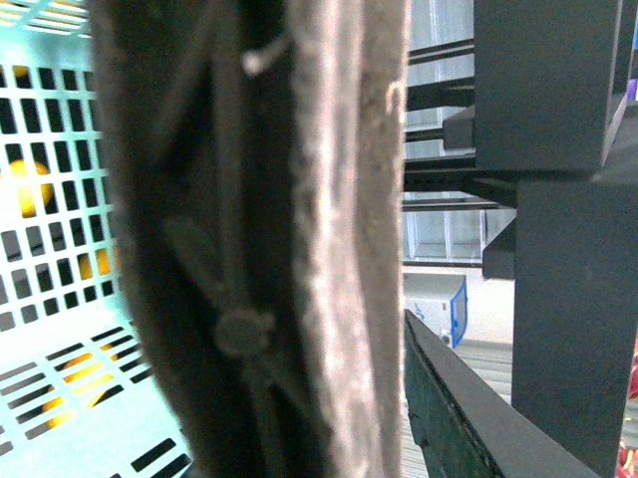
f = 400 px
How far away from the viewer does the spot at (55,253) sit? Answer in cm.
Looking through the camera, the spot at (55,253) is about 27.0 cm away.
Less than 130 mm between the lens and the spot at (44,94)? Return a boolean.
false
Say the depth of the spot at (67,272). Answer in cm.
Measured from the camera, the spot at (67,272) is 28.1 cm away.
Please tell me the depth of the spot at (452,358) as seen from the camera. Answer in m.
The spot at (452,358) lies at roughly 0.079 m from the camera.
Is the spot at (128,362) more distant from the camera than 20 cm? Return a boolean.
true
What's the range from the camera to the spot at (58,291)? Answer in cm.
The range from the camera to the spot at (58,291) is 27.5 cm.
